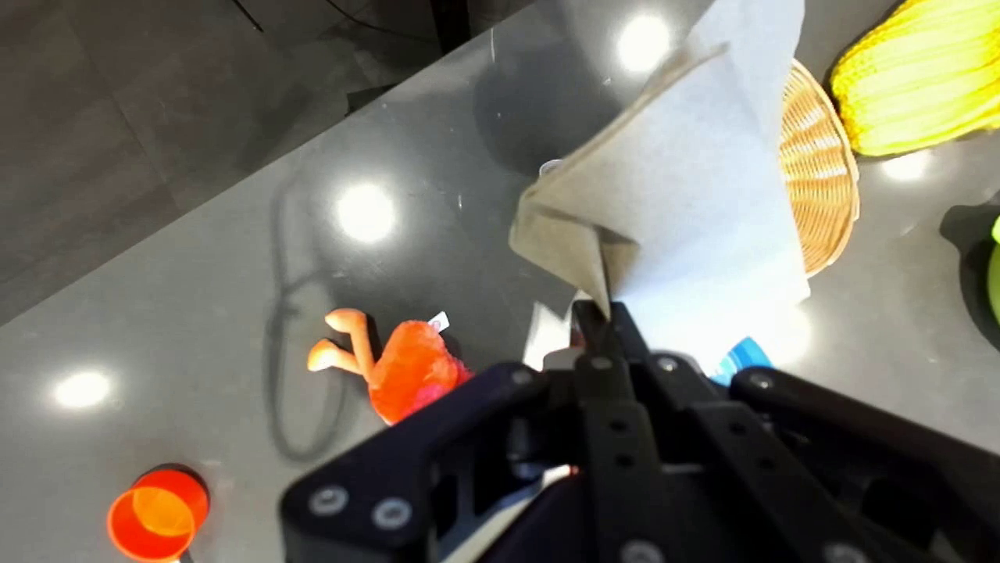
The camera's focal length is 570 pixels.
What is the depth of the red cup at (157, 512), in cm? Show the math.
True size ≈ 7.2 cm
Edge pixels: (125, 492), (194, 535)
Size in the image = sqrt((194 - 125)^2 + (535 - 492)^2) = 81 px
Distance = focal length * true size / size in the image = 570 * 7.2 / 81 = 50.7 cm
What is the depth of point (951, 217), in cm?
57.5
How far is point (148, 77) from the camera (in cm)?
153.9
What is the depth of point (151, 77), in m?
1.539
